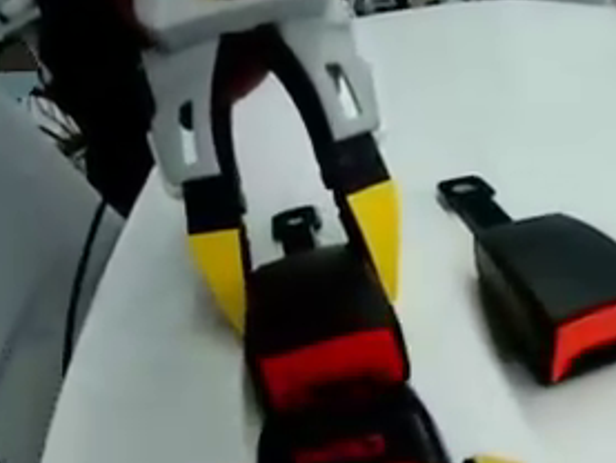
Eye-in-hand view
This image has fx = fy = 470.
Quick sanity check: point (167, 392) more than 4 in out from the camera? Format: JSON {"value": true}
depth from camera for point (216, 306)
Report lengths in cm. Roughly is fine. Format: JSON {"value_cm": 22}
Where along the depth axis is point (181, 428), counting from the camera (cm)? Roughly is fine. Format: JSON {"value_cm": 16}
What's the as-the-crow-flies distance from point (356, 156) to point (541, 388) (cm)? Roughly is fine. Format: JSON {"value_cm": 11}
